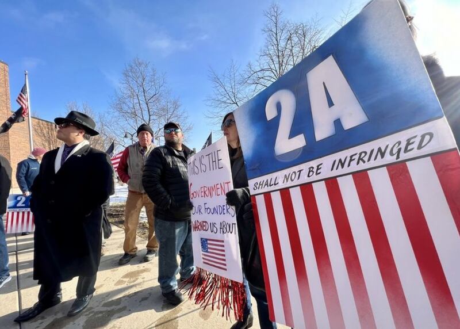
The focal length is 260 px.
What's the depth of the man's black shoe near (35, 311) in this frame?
The man's black shoe near (35, 311) appears at a camera distance of 2.06 m.

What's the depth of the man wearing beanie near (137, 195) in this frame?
The man wearing beanie near (137, 195) appears at a camera distance of 3.10 m.

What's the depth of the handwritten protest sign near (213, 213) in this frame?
The handwritten protest sign near (213, 213) appears at a camera distance of 1.50 m.

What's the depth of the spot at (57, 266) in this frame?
The spot at (57, 266) appears at a camera distance of 2.03 m.

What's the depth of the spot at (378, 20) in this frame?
The spot at (378, 20) appears at a camera distance of 0.87 m.

